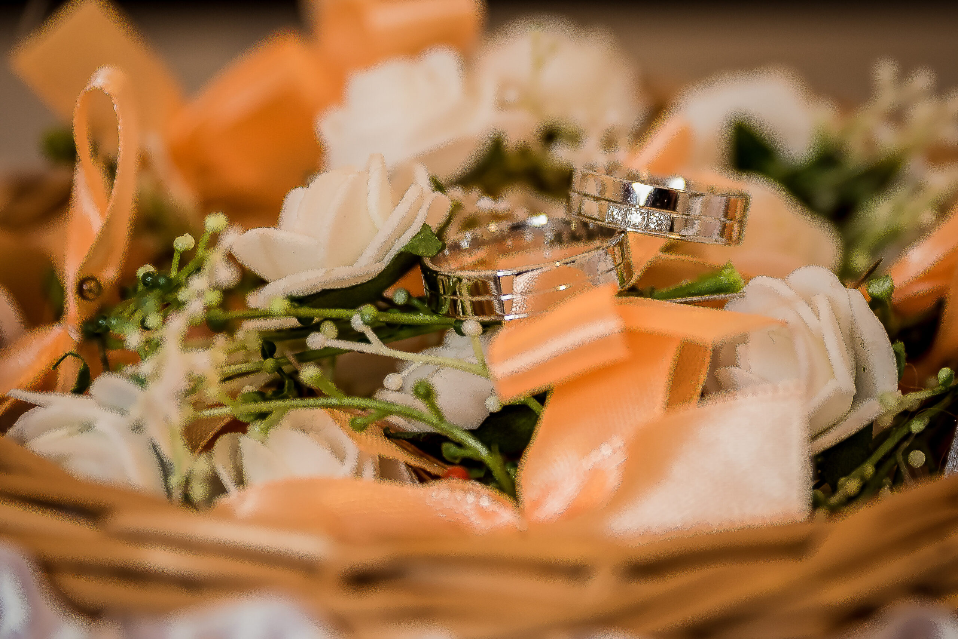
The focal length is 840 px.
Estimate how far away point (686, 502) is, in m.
0.074
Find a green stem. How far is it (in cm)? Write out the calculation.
Pixel: (387, 408)
Edge pixels: (197, 411), (502, 460)
Apparent span = sqrt((502 - 197)^2 + (460 - 411)^2) = 309 px
True span ≈ 3.1 cm
Distance from the camera = focal length * true span / apparent span = 840 * 3.1 / 309 = 8.4 cm
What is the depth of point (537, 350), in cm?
7.9
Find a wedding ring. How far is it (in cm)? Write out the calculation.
Pixel: (524, 267)
Edge pixels: (424, 286), (628, 248)
Apparent span = sqrt((628 - 424)^2 + (286 - 248)^2) = 208 px
True span ≈ 2.3 cm
Distance from the camera = focal length * true span / apparent span = 840 * 2.3 / 208 = 9.3 cm
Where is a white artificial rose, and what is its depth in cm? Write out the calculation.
Pixel: (337, 230)
Edge pixels: (249, 269), (439, 192)
Apparent span = sqrt((439 - 249)^2 + (269 - 192)^2) = 205 px
True span ≈ 2.2 cm
Distance from the camera = focal length * true span / apparent span = 840 * 2.2 / 205 = 9.0 cm
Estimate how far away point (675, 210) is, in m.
0.098
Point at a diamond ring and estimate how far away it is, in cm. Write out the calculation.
Pixel: (657, 206)
Edge pixels: (569, 190), (743, 221)
Apparent span = sqrt((743 - 569)^2 + (221 - 190)^2) = 177 px
True span ≈ 2.1 cm
Distance from the camera = focal length * true span / apparent span = 840 * 2.1 / 177 = 10.0 cm
